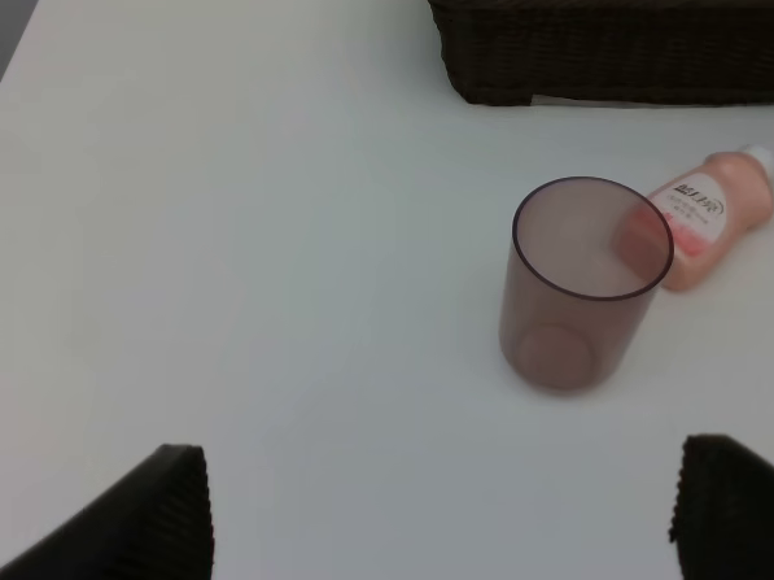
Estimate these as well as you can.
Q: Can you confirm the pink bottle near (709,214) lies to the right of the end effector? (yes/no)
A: yes
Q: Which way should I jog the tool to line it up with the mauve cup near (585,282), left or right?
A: right
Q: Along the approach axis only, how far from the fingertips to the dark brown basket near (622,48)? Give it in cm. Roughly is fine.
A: approx. 39 cm
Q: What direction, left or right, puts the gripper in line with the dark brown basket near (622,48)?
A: right
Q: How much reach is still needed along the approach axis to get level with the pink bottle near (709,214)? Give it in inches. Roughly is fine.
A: approx. 12 in
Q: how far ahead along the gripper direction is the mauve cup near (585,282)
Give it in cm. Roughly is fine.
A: approx. 25 cm
